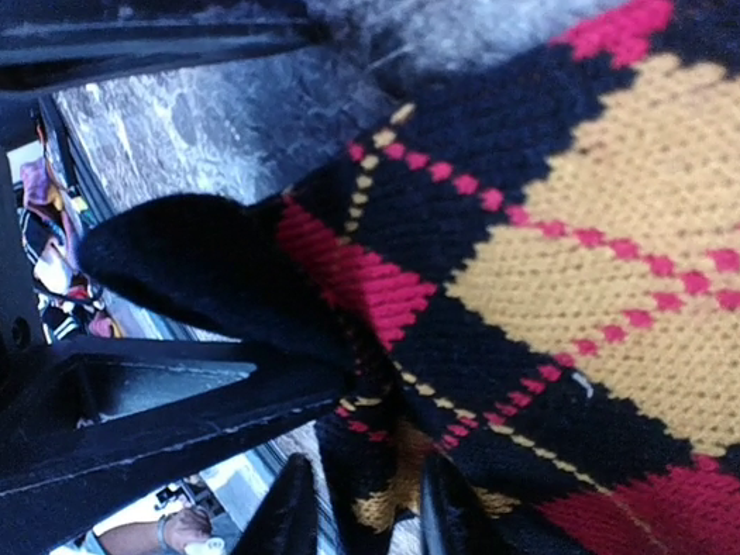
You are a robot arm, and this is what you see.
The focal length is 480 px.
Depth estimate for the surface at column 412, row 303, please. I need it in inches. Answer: 2.5 inches
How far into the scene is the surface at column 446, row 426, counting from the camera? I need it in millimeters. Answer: 72 millimeters
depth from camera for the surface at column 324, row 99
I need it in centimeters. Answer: 7.6 centimeters
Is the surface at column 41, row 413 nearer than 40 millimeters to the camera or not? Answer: no
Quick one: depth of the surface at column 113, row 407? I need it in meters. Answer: 0.094 meters
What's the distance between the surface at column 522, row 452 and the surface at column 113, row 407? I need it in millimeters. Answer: 84 millimeters
